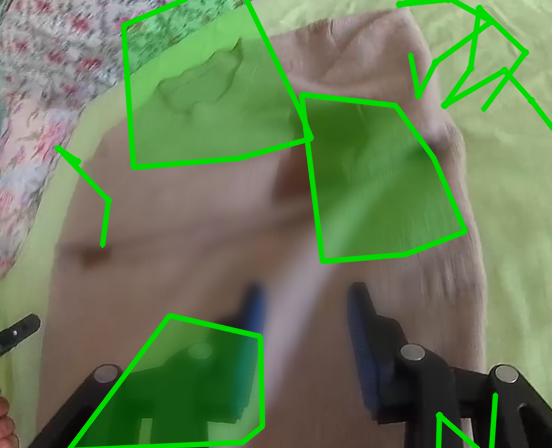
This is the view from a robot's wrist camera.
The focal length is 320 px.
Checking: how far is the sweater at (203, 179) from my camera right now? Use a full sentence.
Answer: Seen from the camera, the sweater at (203, 179) lies at a depth of 0.282 meters.
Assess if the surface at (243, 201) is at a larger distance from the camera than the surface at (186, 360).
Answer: yep
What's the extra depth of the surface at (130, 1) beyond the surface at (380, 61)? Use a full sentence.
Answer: Subtracting the depth of the surface at (380, 61) from that of the surface at (130, 1) gives 0.166 meters.
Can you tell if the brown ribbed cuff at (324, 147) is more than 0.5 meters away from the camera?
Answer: nope
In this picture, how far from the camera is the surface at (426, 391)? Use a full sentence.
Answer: In camera coordinates, the surface at (426, 391) has a depth of 0.061 meters.
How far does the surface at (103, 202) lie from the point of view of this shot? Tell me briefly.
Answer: The depth of the surface at (103, 202) is 0.349 meters.
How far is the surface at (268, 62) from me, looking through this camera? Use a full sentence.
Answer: Judging by eye, the surface at (268, 62) is 0.315 meters from the camera.
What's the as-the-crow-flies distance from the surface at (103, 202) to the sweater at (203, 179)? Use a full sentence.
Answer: The surface at (103, 202) and the sweater at (203, 179) are 0.163 meters apart.
